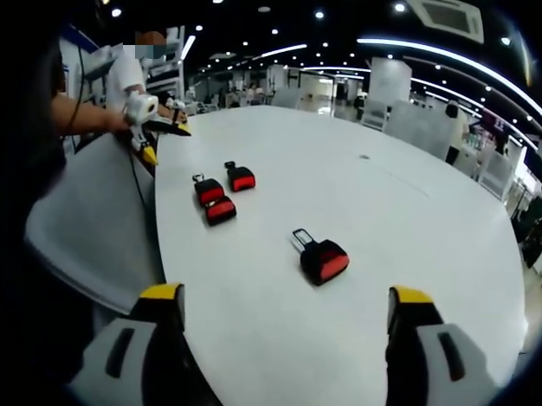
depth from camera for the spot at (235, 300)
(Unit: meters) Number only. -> 0.187
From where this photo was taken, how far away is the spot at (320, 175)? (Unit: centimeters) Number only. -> 43.2
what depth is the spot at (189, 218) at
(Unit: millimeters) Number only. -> 307
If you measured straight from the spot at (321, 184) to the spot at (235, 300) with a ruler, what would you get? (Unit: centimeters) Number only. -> 29.9
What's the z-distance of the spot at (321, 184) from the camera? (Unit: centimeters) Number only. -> 39.4
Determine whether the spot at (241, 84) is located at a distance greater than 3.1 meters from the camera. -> Yes
